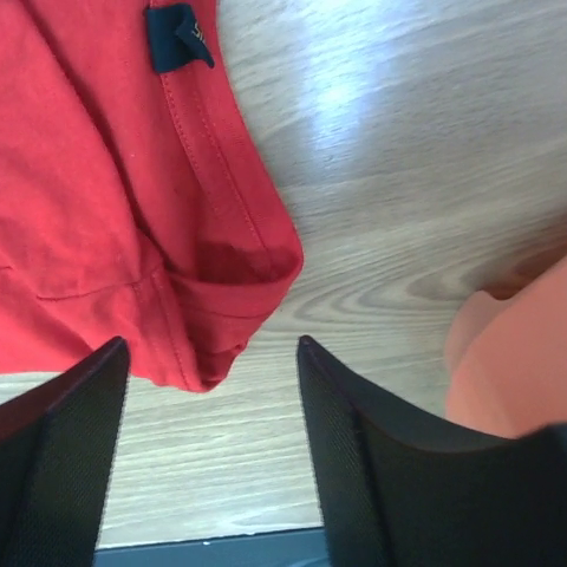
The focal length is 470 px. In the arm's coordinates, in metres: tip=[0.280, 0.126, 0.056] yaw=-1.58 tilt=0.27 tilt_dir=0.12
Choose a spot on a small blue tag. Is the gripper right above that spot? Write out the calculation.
Small blue tag: pixel (174, 34)
Going straight down, the gripper lands at: (214, 298)
Gap right in the image ~ -0.010 m
Gap up in the image ~ 0.086 m
Image right, in the arm's axes = (cos(yaw), sin(yaw)) = (cos(-1.58), sin(-1.58)) = (-0.009, -1.000)
Image up, in the arm's axes = (-sin(yaw), cos(yaw)) = (1.000, -0.009)
Move = gap right * image right + gap up * image up = -0.010 * (-0.009, -1.000) + 0.086 * (1.000, -0.009) = (0.086, 0.009) m
Target = tip + move = (0.280, 0.126) + (0.086, 0.009) = (0.366, 0.135) m
Length of the move = sqrt(0.086**2 + 0.009**2) = 0.086 m
Lined up (within 0.02 m)? 0.086 >= 0.02, so no
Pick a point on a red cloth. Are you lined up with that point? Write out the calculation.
Red cloth: pixel (56, 197)
Going straight down, the gripper lands at: (214, 298)
Gap right in the image ~ -0.053 m
Gap up in the image ~ 0.037 m
Image right, in the arm's axes = (cos(yaw), sin(yaw)) = (cos(-1.58), sin(-1.58)) = (-0.009, -1.000)
Image up, in the arm's axes = (-sin(yaw), cos(yaw)) = (1.000, -0.009)
Move = gap right * image right + gap up * image up = -0.053 * (-0.009, -1.000) + 0.037 * (1.000, -0.009) = (0.037, 0.053) m
Target = tip + move = (0.280, 0.126) + (0.037, 0.053) = (0.317, 0.179) m
Length of the move = sqrt(0.037**2 + 0.053**2) = 0.065 m
Lined up (within 0.02 m)? 0.065 >= 0.02, so no
